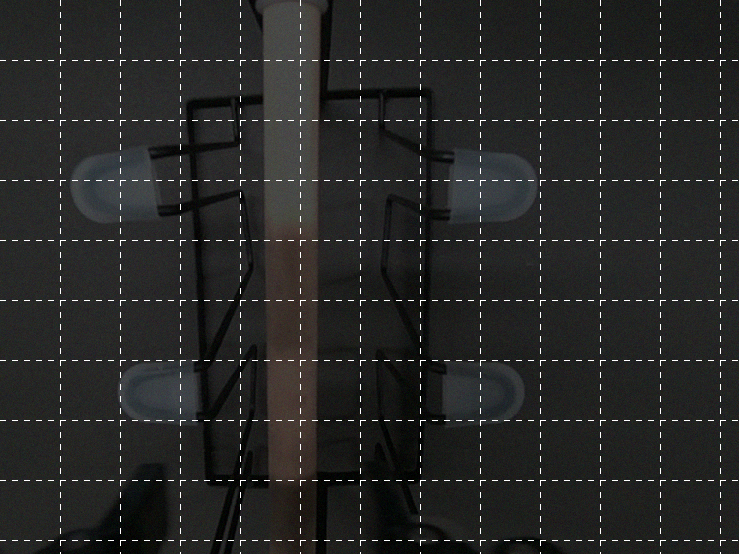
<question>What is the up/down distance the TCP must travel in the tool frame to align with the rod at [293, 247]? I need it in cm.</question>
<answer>up 8.0</answer>
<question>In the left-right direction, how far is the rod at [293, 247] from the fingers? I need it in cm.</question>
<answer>right 0.9</answer>
